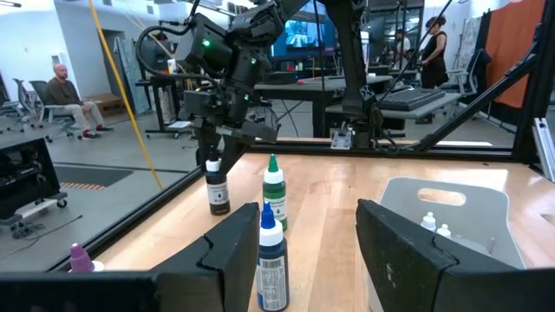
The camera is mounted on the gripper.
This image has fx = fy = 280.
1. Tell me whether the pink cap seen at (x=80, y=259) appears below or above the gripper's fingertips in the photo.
below
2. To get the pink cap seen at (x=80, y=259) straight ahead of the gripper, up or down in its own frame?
down
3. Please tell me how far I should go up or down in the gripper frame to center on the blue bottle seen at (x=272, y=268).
down 14.1 centimetres
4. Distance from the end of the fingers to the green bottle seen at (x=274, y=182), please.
roughly 29.8 centimetres
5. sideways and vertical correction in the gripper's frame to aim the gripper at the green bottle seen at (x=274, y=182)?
left 1.9 centimetres, down 11.5 centimetres
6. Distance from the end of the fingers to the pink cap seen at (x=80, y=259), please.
roughly 21.4 centimetres
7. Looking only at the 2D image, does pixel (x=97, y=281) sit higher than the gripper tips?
no
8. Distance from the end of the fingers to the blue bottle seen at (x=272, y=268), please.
roughly 19.1 centimetres
